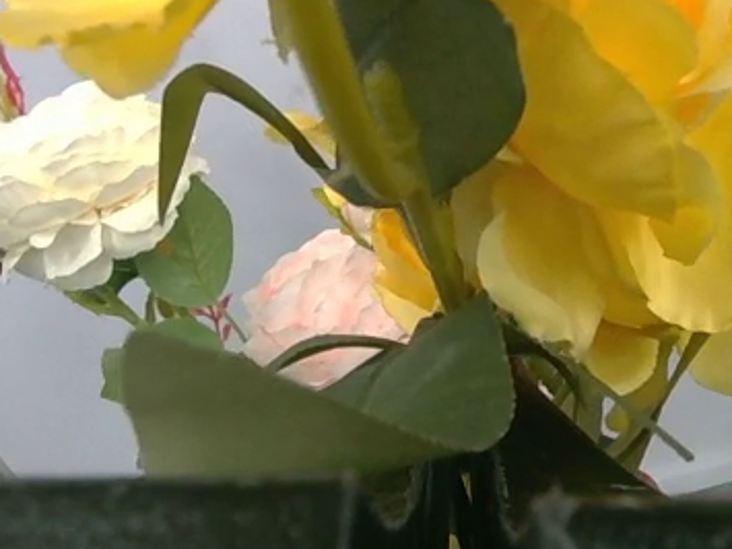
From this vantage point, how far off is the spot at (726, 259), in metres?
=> Looks like 0.106 metres.
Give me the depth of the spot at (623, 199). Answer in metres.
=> Looks like 0.096 metres.
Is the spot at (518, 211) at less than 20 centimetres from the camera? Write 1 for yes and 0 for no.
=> 1
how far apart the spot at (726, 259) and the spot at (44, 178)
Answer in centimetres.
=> Best guess: 19.9 centimetres.
